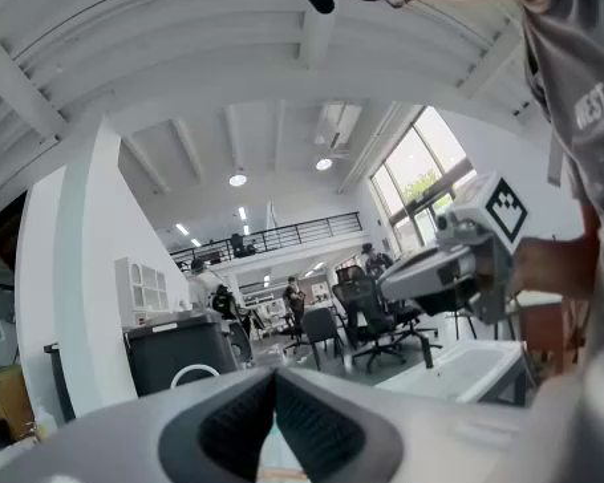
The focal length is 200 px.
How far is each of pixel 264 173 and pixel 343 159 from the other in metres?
2.749

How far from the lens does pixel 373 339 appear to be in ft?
6.744

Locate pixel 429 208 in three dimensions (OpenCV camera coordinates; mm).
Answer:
(3497, -946, 5206)

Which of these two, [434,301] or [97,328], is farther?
[97,328]

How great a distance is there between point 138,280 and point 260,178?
5552 millimetres

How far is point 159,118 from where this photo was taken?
1097 millimetres

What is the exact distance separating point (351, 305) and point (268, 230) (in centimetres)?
507.0

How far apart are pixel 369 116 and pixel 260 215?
4534 millimetres

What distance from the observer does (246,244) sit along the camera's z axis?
674.4 centimetres

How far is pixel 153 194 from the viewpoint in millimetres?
5797

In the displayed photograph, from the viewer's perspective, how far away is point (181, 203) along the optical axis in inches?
234.27

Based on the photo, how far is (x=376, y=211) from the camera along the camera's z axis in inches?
270.45

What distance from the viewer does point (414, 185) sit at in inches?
216.71

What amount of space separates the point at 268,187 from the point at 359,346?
18.572 ft

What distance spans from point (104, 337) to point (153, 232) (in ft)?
10.450

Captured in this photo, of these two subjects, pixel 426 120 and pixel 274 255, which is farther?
pixel 274 255

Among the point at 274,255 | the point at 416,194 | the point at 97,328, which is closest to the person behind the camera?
the point at 97,328

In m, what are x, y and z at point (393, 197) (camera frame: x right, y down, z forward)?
(2.983, -1.474, 6.411)

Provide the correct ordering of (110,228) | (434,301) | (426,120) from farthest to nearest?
(426,120) → (110,228) → (434,301)

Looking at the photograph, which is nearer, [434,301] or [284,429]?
[284,429]

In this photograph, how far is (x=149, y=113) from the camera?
3.357 feet

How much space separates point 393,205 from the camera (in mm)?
6485

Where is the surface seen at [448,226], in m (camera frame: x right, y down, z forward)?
(0.174, -0.022, 0.219)
